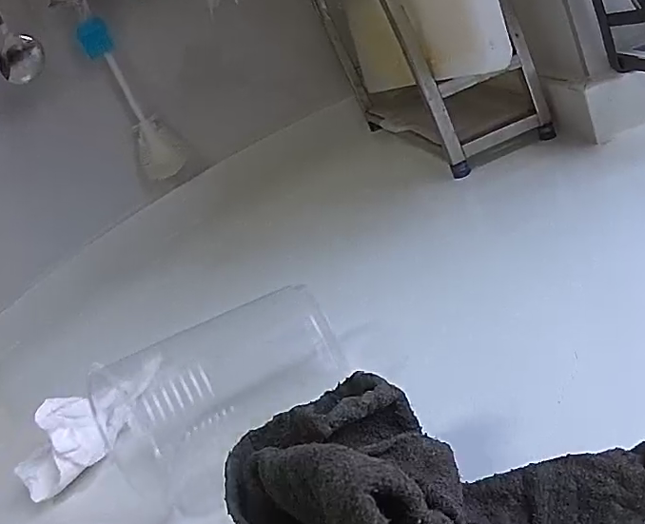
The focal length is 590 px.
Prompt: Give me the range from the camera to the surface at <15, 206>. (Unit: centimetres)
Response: approximately 54.7 centimetres

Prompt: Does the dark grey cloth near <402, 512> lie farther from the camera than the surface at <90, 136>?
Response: no

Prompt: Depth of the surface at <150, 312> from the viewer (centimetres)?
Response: approximately 43.9 centimetres

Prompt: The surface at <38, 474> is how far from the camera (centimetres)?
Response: approximately 28.1 centimetres

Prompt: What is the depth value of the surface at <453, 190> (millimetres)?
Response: approximately 371 millimetres

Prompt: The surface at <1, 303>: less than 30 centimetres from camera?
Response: no

